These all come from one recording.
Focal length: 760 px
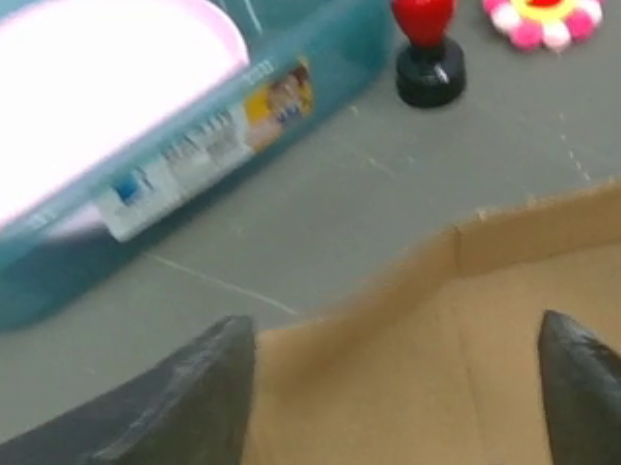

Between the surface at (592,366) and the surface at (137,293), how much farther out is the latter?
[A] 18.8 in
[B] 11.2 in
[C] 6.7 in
[B] 11.2 in
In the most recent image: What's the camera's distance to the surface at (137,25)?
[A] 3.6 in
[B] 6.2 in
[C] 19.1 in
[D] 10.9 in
[C] 19.1 in
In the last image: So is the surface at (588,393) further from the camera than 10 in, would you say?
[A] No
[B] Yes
[A] No
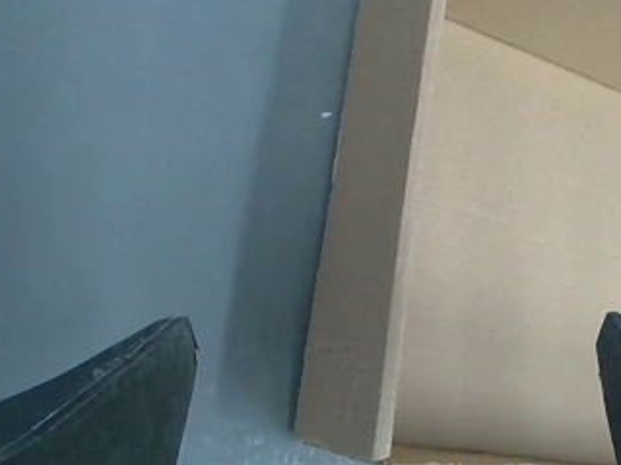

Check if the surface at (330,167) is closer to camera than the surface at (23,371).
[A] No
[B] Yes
[A] No
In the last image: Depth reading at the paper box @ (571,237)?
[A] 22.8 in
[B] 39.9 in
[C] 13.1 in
[C] 13.1 in
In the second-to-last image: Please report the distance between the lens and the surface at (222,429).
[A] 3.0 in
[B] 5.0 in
[B] 5.0 in
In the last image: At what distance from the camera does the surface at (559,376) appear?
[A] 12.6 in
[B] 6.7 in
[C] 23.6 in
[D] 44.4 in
[A] 12.6 in
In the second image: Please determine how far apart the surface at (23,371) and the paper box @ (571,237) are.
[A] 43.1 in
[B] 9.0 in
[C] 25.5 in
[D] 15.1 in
[B] 9.0 in
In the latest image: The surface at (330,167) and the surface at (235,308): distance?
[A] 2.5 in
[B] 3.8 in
[A] 2.5 in
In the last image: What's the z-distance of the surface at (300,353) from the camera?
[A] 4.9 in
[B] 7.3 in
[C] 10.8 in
[C] 10.8 in
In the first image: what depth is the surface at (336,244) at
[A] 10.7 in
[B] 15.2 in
[B] 15.2 in
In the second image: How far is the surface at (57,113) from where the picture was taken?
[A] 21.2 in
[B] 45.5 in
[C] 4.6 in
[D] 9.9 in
[D] 9.9 in
